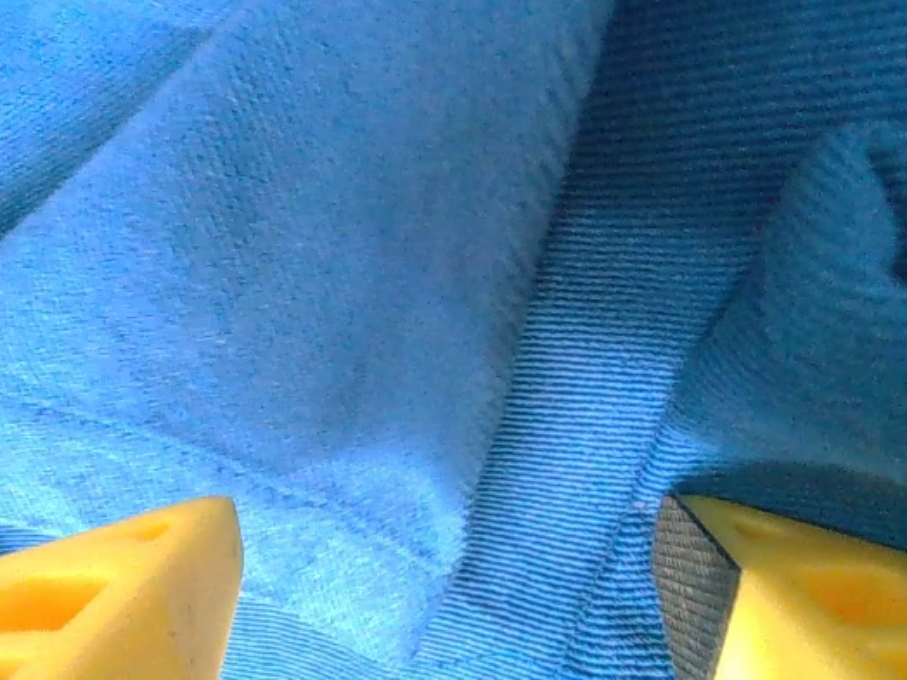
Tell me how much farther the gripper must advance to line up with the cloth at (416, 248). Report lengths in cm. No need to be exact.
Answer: 2 cm
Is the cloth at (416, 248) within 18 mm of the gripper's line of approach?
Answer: no
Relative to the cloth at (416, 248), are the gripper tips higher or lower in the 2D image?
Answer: lower
